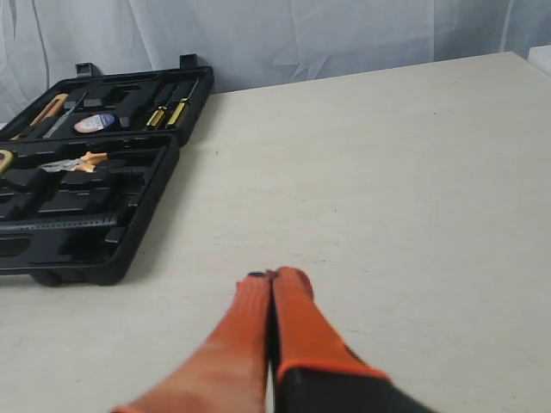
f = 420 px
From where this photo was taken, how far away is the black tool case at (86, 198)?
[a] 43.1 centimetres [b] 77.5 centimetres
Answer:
[a]
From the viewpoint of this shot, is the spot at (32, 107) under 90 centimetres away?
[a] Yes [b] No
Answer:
[a]
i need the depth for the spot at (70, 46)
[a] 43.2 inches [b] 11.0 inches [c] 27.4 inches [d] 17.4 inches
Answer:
[c]
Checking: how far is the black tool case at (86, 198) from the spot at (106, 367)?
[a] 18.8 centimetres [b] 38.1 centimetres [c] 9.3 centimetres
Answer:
[a]
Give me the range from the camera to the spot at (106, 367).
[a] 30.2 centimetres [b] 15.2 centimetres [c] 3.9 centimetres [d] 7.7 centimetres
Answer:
[a]
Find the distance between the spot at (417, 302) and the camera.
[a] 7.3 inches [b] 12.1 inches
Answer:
[b]
